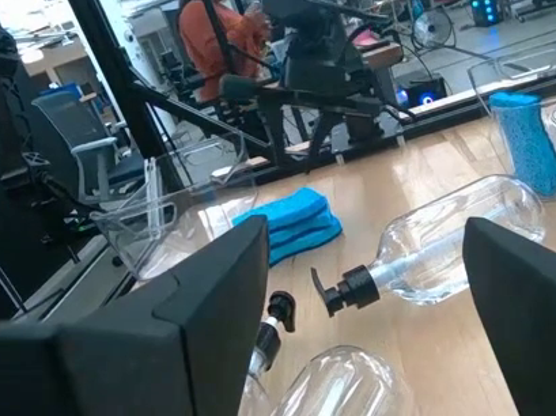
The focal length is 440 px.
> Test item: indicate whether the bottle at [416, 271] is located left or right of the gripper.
The answer is right.
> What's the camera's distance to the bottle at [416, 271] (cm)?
It's about 35.3 centimeters away.
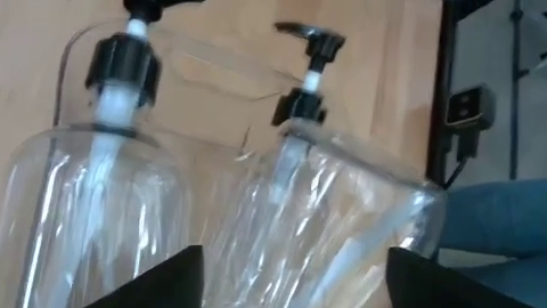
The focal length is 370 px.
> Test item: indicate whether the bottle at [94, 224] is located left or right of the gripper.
The answer is left.
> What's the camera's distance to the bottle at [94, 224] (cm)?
It's about 16.2 centimeters away.
